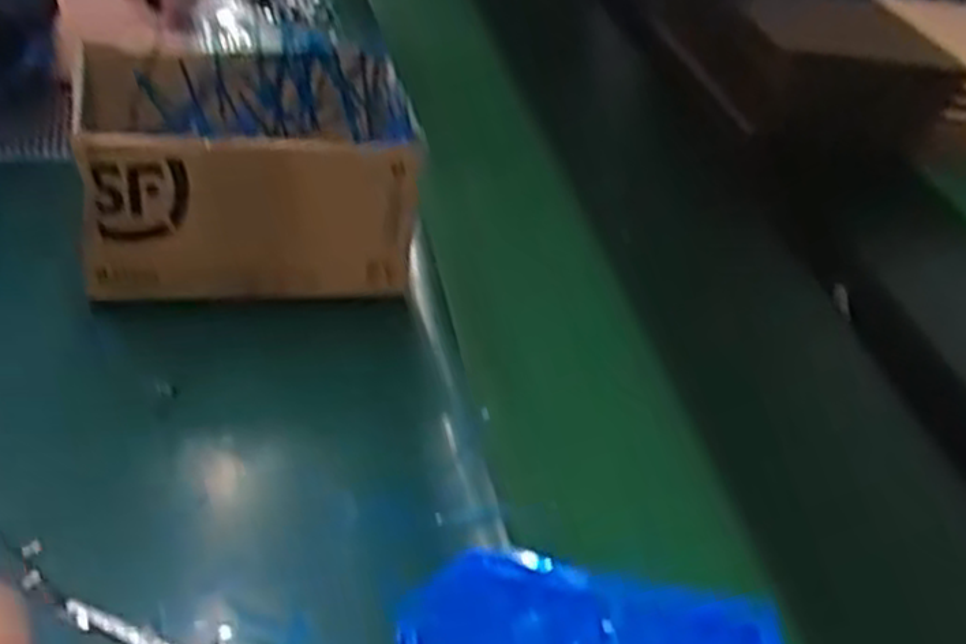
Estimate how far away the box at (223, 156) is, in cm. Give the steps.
Endpoints: (74, 160), (421, 160)
Physical span ≈ 22.0 cm
Span in pixels = 421 − 74 = 347 px
Focal length ≈ 1050 px
Distance = focal length × physical span / span in pixels = 1050 × 22.0 / 347 = 66.6 cm
